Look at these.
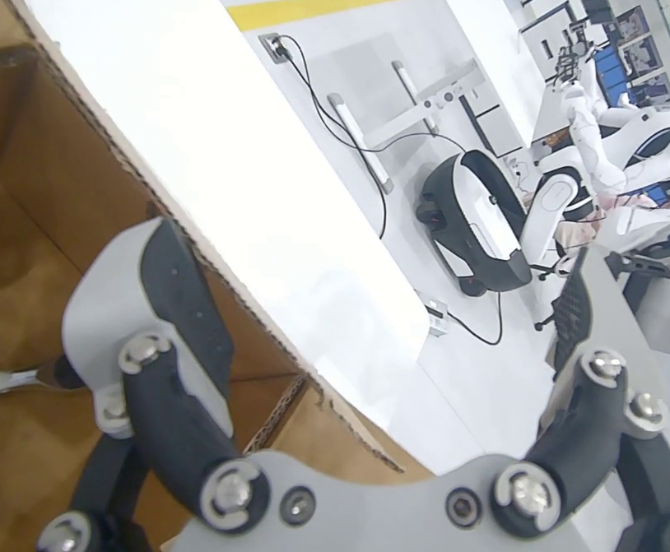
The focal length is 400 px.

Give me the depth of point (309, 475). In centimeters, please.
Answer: The camera is 6.6 cm from point (309, 475).
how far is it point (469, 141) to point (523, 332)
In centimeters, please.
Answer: That's roughly 133.2 cm.
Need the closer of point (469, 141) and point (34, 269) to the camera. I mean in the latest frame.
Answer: point (34, 269)
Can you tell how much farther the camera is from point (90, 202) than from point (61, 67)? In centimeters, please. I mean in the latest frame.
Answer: My estimate is 6.3 cm.
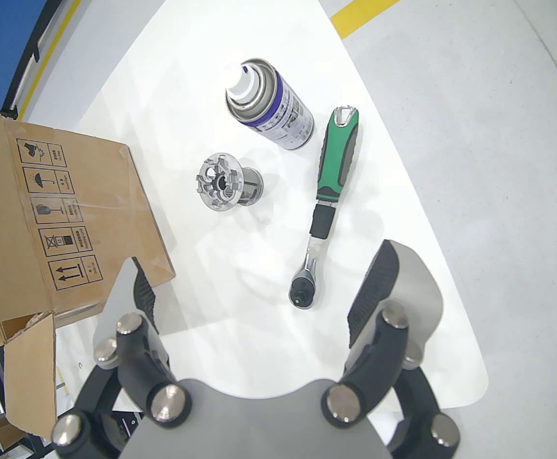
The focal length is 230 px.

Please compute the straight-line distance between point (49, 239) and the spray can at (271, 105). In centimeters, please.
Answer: Straight line: 27.3 cm.
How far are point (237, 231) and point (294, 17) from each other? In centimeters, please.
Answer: Close to 25.2 cm.
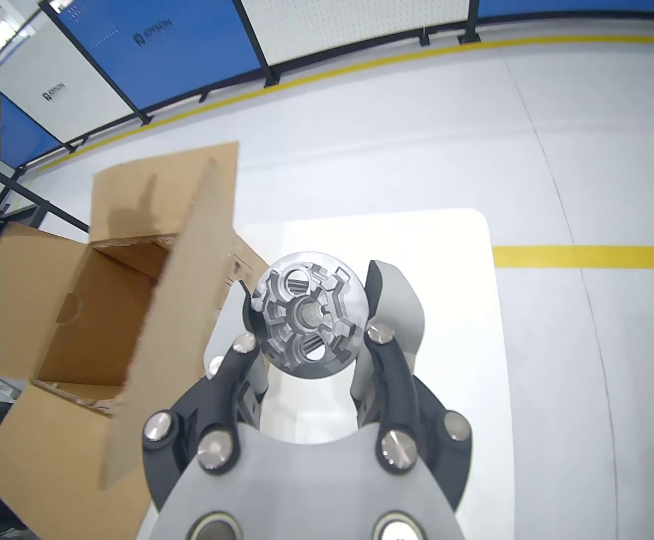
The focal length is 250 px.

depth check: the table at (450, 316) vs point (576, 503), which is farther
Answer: Point (576, 503) lies farther out.
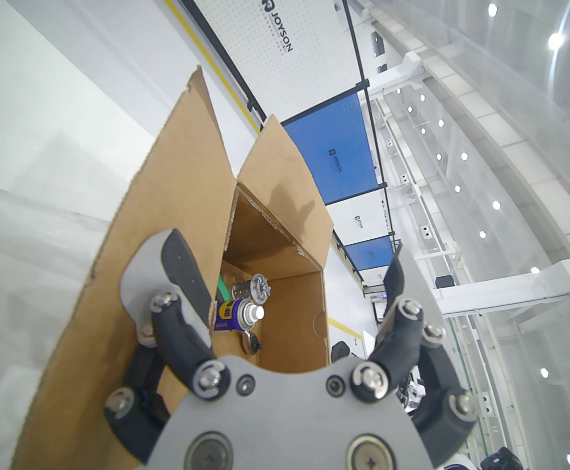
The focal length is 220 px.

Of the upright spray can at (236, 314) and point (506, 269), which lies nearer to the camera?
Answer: Pretty sure it's the upright spray can at (236, 314).
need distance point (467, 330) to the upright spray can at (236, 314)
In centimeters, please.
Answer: I get 735.8 cm.
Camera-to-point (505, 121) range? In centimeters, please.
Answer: The depth is 402.6 cm.
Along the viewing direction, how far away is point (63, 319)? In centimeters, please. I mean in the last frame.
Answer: I'd say 20.6 cm.
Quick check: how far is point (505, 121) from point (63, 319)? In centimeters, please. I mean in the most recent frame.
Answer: Best guess: 670.4 cm.
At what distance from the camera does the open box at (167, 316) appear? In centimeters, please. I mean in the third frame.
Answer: I'd say 16.9 cm.
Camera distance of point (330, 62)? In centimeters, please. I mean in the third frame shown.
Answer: The depth is 188.1 cm.
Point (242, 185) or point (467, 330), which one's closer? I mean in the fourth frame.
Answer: Looks like point (242, 185).
